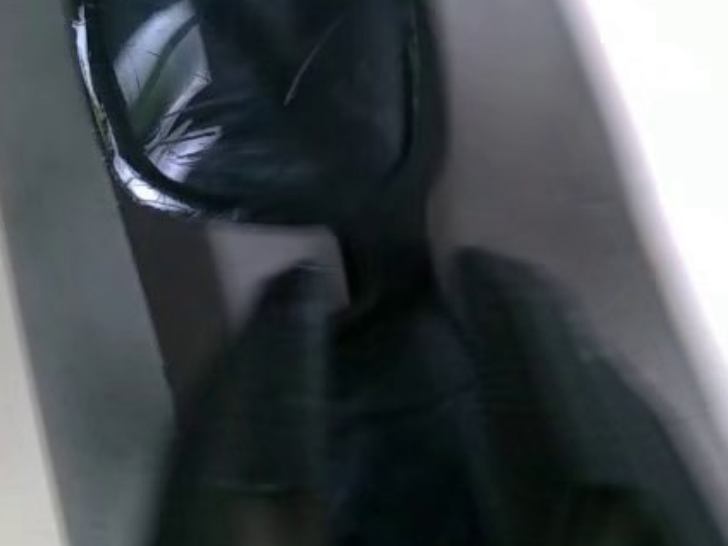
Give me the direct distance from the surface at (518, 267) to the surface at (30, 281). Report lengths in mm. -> about 71mm
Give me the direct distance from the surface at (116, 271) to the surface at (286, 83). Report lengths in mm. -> about 38mm
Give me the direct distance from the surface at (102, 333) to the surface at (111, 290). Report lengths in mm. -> about 6mm
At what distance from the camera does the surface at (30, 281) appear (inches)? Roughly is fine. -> about 4in
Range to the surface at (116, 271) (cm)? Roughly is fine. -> about 10cm
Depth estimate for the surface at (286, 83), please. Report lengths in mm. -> about 99mm
